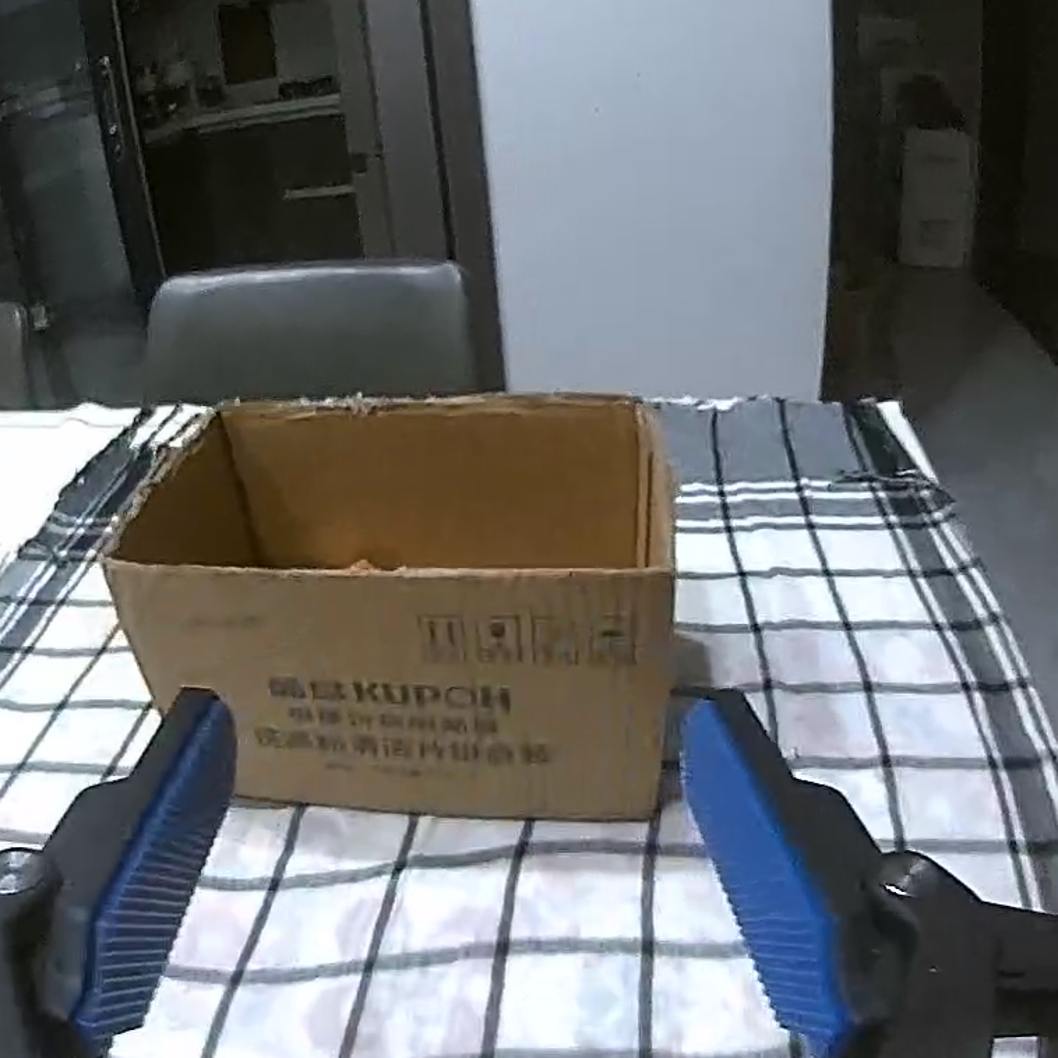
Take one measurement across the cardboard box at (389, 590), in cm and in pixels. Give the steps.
Real span ≈ 20.4 cm
Edge pixels: (389, 402), (389, 808)
Span in pixels = 808 − 402 = 406 px
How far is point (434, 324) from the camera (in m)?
0.82
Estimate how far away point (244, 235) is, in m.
3.61
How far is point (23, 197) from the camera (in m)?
1.72
